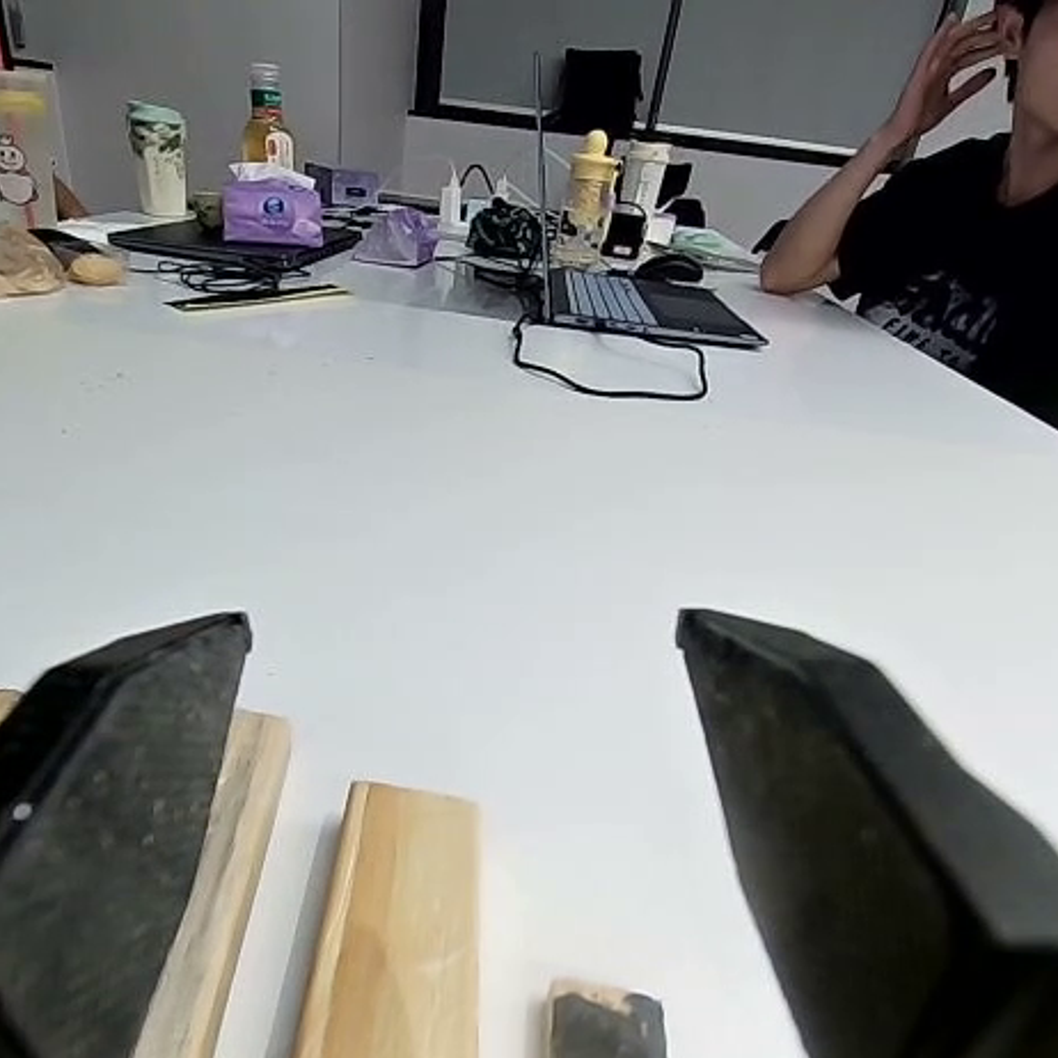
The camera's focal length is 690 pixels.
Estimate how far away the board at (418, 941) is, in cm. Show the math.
Actual size ≈ 3.1 cm
Edges: (319, 941), (477, 941)
Apparent size = 477 - 319 = 158 px
Distance = focal length × actual size / apparent size = 690 × 3.1 / 158 = 13.5 cm
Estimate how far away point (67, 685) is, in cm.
7.0
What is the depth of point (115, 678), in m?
0.071
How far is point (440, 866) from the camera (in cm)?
15.1
